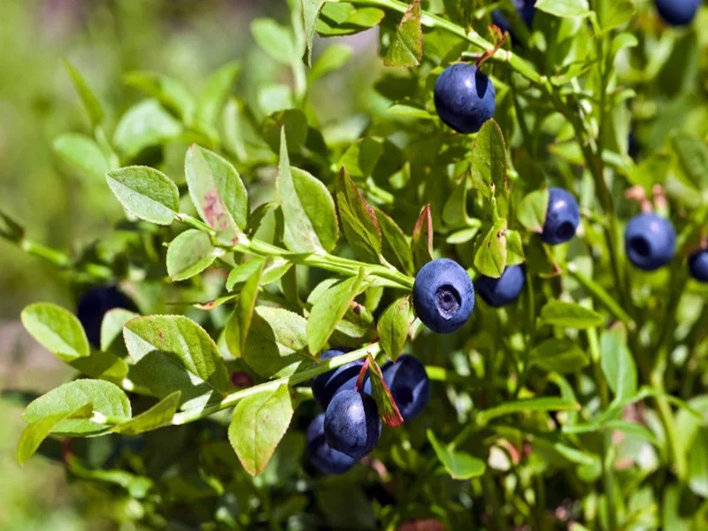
Need depth of the green leaf @ 305,208 from the camera. Answer in a sentence.
From the lens, the green leaf @ 305,208 is about 15.8 cm away.
What's the depth to the green stem @ 274,385? Answer in a sentence.
Looking through the camera, the green stem @ 274,385 is about 15.9 cm away.
In terms of depth, which comes first from the camera: the shaded leaf @ 259,427 or the surface at 689,201? Answer in a sentence.
Comparing how far the shaded leaf @ 259,427 and the surface at 689,201 are from the camera, the nearer is the shaded leaf @ 259,427.
How far off is the green stem @ 274,385 from the blueberry @ 443,296? Answer in a sentence.
Measured point to point, the blueberry @ 443,296 and the green stem @ 274,385 are 2.3 cm apart.
Looking at this photo, what's the depth of the blueberry cluster? Answer in a sentence.
Relative to the camera, the blueberry cluster sits at a depth of 15.7 cm.
distance from camera to the blueberry @ 443,296? Answer in a sentence.
From the viewpoint of this photo, the blueberry @ 443,296 is 15.3 cm away.
What's the camera's distance to the surface at 648,248? Answer in a sentence.
From the viewpoint of this photo, the surface at 648,248 is 20.0 cm away.
